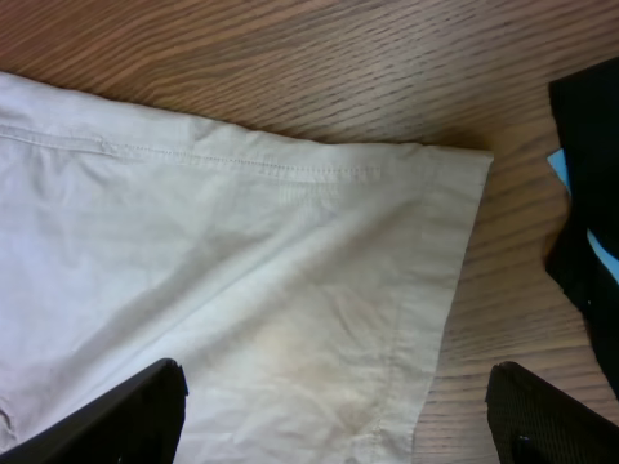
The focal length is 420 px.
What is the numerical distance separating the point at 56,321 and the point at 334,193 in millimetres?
238

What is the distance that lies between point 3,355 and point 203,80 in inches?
11.17

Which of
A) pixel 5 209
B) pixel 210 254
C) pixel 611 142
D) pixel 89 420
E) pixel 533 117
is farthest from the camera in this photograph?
pixel 5 209

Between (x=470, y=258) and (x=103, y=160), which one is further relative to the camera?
(x=103, y=160)

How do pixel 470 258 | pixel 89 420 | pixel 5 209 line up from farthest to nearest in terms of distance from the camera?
pixel 5 209
pixel 470 258
pixel 89 420

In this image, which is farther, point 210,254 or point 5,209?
point 5,209

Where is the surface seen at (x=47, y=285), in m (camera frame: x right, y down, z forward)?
(-0.191, 0.039, 0.316)

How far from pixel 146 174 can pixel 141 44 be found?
76 millimetres

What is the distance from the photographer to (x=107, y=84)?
257mm

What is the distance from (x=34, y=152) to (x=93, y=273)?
0.291ft

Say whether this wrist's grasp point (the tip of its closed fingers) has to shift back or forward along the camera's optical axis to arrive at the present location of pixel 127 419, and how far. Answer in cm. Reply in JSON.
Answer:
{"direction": "back", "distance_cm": 2.2}

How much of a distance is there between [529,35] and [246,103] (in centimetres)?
14.9

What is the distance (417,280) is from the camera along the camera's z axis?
0.240 meters

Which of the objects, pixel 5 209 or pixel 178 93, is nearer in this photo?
pixel 178 93

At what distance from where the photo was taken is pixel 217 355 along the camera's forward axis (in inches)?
11.57

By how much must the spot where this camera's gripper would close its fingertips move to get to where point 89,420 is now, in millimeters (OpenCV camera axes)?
(-40, -5, -29)

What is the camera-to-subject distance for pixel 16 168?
0.959ft

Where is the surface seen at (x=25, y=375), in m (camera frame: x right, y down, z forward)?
(-0.229, 0.116, 0.350)

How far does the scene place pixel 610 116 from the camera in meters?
0.178

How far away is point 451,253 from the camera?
0.230m

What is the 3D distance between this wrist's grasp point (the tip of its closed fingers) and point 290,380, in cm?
20.1

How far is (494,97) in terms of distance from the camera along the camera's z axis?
0.664 feet

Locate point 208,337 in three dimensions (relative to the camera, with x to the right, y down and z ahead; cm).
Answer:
(-6.9, 7.2, 29.2)

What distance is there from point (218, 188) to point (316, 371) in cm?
13.4

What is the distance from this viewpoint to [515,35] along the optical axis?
19.2 centimetres

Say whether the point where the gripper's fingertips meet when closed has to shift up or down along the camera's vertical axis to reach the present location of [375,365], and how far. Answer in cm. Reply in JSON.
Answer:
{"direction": "down", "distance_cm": 5.0}

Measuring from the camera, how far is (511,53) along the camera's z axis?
0.195 meters
